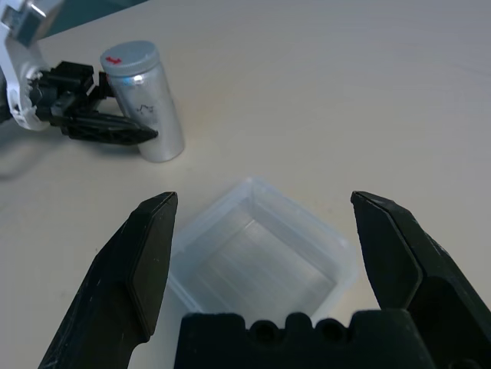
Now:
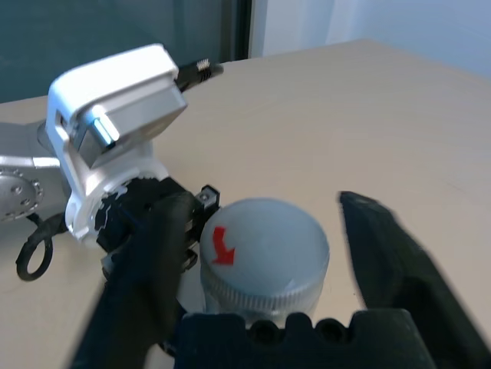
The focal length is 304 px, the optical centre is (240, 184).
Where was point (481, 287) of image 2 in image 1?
[431, 134]
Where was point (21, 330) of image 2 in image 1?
[13, 243]
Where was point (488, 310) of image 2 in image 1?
[436, 151]
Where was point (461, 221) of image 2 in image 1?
[415, 85]
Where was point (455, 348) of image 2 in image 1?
on the gripper
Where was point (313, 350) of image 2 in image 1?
on the gripper
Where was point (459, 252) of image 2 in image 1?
[411, 111]
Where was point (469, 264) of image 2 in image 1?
[420, 119]
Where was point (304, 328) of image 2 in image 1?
on the gripper
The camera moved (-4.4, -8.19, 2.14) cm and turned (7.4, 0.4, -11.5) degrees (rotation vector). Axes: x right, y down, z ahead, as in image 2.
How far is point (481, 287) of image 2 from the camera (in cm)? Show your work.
In image 1: (431, 134)
Lens distortion: small
Without the rotation = (431, 134) rotated by (-7.4, -0.4, 11.5) degrees = (429, 212)
Disparity in y = 212 - 287 = -75 px
Pixels from centre = 212 - 184 = 28 px
Depth = (focal length * move down - pixels from centre * move ahead) / disparity = (304 * (-8.19) - 28 * 2.14) / (-75) = (-2489.76 - 59.92) / (-75) = -2549.68 / (-75) = 34.0 cm
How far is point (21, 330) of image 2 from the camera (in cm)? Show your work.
In image 1: (13, 243)
Lens distortion: small
Without the rotation = (13, 243) rotated by (-7.4, -0.4, 11.5) degrees = (-7, 236)
Disparity in y = 236 - 330 = -94 px
Pixels from centre = 236 - 184 = 52 px
Depth = (focal length * move down - pixels from centre * move ahead) / disparity = (304 * (-8.19) - 52 * 2.14) / (-94) = (-2489.76 - 111.28) / (-94) = -2601.04 / (-94) = 27.7 cm
